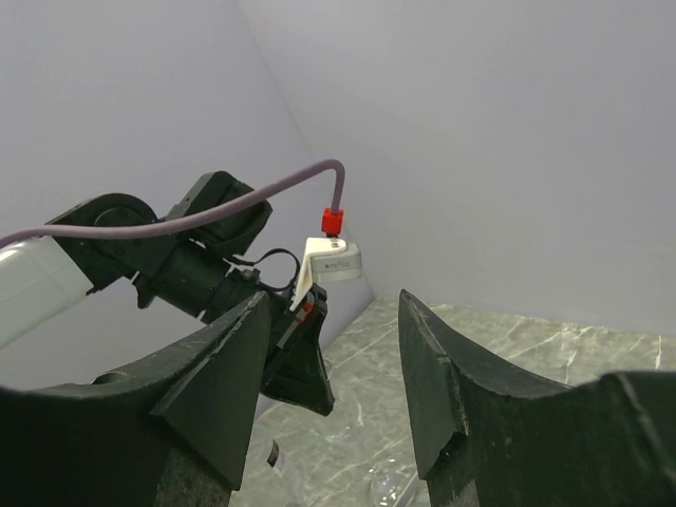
Operator: How much extra depth does pixel (152,106) have over pixel (166,407)? Reply in plain English.
Robot: It's 23.2 inches farther away.
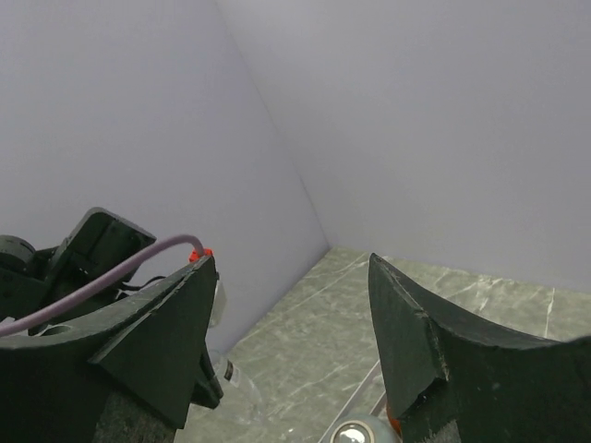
Operator: How much extra depth does pixel (480,255) have over pixel (168,381)? Reply in plain English.
Robot: It's 23.5 inches farther away.
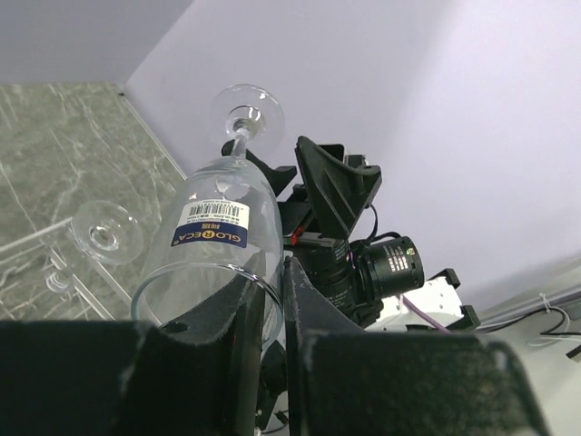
Operator: How much extra depth does pixel (556,405) have over pixel (411,362)? Reply in plain English.
Robot: It's 37.3 inches farther away.
